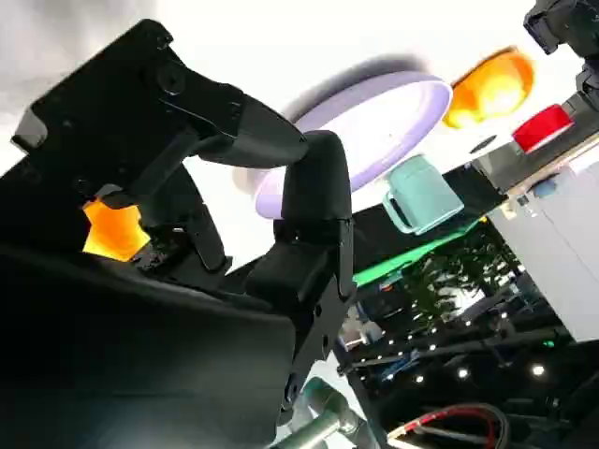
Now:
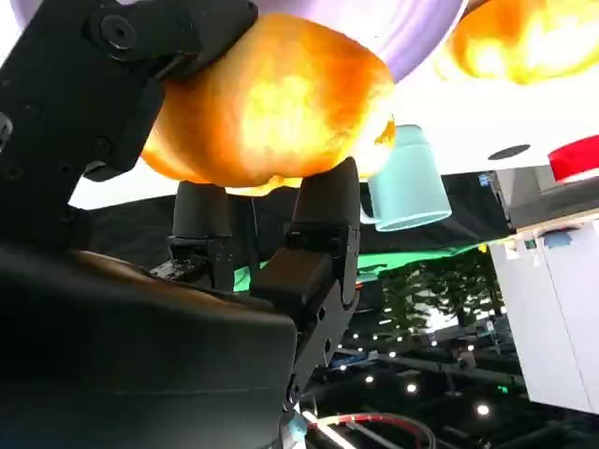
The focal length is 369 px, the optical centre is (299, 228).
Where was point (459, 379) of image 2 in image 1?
[504, 349]
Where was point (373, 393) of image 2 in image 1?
[428, 391]
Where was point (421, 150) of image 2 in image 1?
[430, 170]
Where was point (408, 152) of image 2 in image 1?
[420, 174]
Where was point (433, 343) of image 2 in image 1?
[468, 323]
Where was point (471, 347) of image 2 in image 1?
[504, 314]
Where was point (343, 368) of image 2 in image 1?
[390, 376]
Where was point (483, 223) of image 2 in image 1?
[479, 199]
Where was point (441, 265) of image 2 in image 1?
[450, 246]
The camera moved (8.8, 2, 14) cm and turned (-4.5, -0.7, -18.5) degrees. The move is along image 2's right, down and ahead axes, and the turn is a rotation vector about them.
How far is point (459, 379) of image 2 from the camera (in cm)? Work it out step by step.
Match in image 1: (504, 349)
Lens distortion: small
With the camera's turn undone = (504, 349) rotated by (4.5, 0.7, 18.5) degrees = (460, 376)
Shift in y = 376 - 379 = -3 px, too small to triangulate
Depth by eye ≈ 434.7 cm
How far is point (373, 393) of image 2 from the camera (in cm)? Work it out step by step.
Match in image 1: (428, 391)
Lens distortion: small
With the camera's turn undone = (428, 391) rotated by (4.5, 0.7, 18.5) degrees = (376, 390)
Shift in x = 376 - 373 = 3 px, too small to triangulate
Depth by eye ≈ 487.9 cm
